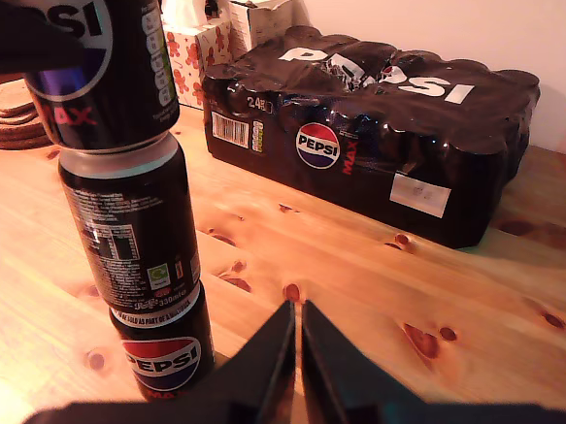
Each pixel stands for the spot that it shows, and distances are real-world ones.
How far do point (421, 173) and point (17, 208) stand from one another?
0.48 meters

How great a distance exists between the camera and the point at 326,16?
73.7 cm

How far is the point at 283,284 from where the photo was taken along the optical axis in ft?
1.47

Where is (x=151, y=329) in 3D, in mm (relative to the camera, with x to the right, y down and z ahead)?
(-82, 74, 277)

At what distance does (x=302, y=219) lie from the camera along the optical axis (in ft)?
1.74

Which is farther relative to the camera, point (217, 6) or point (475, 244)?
point (217, 6)

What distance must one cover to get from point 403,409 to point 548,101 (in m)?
0.69

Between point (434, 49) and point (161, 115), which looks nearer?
point (161, 115)

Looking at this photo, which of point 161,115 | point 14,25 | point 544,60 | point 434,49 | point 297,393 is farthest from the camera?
point 434,49

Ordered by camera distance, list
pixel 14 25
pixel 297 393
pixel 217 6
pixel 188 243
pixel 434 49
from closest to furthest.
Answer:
pixel 14 25 < pixel 188 243 < pixel 297 393 < pixel 434 49 < pixel 217 6

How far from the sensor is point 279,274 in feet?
1.51

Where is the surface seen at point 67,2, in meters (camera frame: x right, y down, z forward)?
(-0.078, -0.076, 0.164)

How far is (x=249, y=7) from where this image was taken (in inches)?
27.59

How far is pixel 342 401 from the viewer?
0.08 meters

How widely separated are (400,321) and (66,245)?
1.210 ft

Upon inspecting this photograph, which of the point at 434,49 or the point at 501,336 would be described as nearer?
the point at 501,336

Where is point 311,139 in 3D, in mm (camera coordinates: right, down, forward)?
(34, -87, 525)

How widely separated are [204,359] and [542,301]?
1.090 feet

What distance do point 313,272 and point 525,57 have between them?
1.425 feet

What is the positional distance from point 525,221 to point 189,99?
0.55 m

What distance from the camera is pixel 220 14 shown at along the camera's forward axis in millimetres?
743

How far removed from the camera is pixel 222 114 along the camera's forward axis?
0.58 metres

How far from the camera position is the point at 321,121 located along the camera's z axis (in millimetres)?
507
